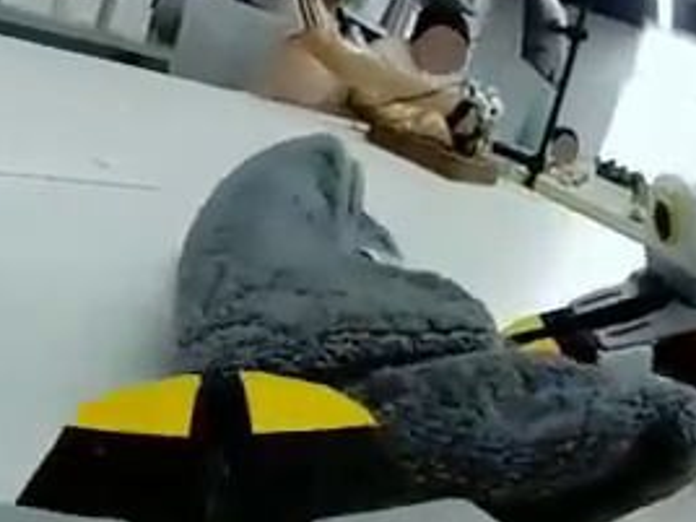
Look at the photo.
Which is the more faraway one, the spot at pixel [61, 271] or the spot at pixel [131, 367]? the spot at pixel [61, 271]
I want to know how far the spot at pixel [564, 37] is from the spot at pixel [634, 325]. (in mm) 2102mm
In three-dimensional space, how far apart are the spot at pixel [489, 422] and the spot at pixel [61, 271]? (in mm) 190mm
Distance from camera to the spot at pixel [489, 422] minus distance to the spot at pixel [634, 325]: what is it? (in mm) -145mm
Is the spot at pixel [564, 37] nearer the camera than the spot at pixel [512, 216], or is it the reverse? the spot at pixel [512, 216]
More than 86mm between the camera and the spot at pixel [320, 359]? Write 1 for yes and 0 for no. 1
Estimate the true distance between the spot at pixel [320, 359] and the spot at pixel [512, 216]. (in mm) 900mm
